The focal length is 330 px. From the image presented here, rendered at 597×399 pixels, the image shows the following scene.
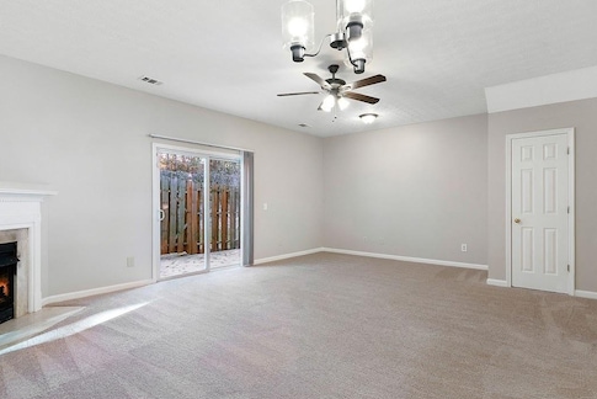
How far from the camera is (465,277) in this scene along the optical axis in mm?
5342

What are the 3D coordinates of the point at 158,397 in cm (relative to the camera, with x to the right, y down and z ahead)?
(-90, 127, 213)

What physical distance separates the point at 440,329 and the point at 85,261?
4368mm

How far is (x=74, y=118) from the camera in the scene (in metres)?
4.30

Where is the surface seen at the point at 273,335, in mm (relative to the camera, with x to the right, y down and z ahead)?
(-227, 1281, 3106)

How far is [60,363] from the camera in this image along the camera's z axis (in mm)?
2581

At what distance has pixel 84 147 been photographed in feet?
14.4

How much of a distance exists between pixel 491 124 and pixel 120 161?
545 centimetres

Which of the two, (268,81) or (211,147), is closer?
(268,81)

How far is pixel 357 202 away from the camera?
7682mm

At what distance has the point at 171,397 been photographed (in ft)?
7.01

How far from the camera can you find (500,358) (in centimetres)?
259

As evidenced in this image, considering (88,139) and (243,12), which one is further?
(88,139)

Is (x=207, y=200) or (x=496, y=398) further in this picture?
(x=207, y=200)

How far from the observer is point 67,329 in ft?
10.7

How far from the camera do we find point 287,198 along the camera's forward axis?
7.34 metres

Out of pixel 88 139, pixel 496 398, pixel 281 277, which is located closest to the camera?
pixel 496 398

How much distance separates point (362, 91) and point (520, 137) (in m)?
2.34

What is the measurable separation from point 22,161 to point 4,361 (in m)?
2.30

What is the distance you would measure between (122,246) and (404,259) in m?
5.23

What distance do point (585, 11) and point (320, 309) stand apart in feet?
12.3

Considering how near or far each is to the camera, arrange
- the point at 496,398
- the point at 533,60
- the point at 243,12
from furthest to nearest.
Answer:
1. the point at 533,60
2. the point at 243,12
3. the point at 496,398

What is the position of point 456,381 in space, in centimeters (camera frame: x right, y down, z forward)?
(111, 127, 228)
